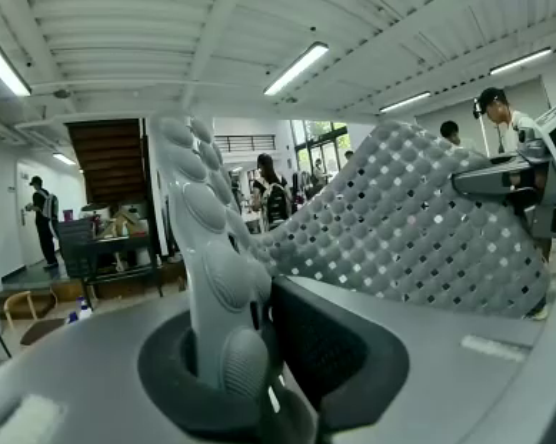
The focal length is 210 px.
### Is the spot at (x=243, y=64) at less than 4m from the camera?
A) No
B) Yes
B

### Is the spot at (x=226, y=17) at less than 0.5m from the camera?
A) Yes
B) No
B

### Is the spot at (x=133, y=244) at less than 5m from the camera?
A) No
B) Yes
B

### Is the spot at (x=247, y=40) at less than 1m from the camera?
A) No
B) Yes
A

### Is the spot at (x=379, y=94) at less than 1.8m from the camera?
A) Yes
B) No
B

### Is the spot at (x=386, y=261) at less than 0.55m from the camera?
A) No
B) Yes
B

